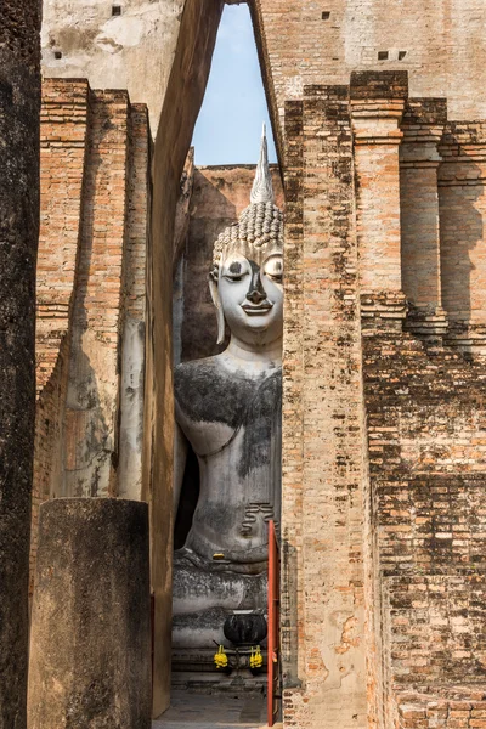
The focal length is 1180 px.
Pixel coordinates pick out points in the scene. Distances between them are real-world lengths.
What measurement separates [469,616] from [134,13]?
7579 mm

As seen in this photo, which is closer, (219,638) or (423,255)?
(423,255)

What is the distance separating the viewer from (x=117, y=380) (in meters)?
9.76

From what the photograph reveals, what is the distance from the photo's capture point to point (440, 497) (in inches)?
274

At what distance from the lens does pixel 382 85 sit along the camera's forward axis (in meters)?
9.34

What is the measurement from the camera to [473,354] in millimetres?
9188

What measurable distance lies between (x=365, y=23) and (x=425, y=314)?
186 inches

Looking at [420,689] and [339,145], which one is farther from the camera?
[339,145]

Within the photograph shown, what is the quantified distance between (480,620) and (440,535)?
589 mm

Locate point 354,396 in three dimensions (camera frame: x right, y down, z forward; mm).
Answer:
(829, 240, 8758)

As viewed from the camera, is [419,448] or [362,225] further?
[362,225]

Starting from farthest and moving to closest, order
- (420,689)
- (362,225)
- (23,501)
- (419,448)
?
(362,225)
(419,448)
(420,689)
(23,501)

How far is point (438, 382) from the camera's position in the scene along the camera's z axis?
25.7ft

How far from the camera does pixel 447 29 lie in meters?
12.4

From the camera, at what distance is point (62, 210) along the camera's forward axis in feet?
33.1

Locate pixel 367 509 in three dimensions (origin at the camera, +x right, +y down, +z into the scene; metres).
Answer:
(0.85, 0.99, 8.00)

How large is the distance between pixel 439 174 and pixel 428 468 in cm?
343

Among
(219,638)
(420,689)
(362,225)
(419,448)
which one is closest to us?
(420,689)

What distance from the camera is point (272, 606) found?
8.97 m

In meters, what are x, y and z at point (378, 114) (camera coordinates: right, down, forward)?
(1.07, -1.97, 9.29)

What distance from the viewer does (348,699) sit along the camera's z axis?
826 cm

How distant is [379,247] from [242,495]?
496cm

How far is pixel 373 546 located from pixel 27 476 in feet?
12.6
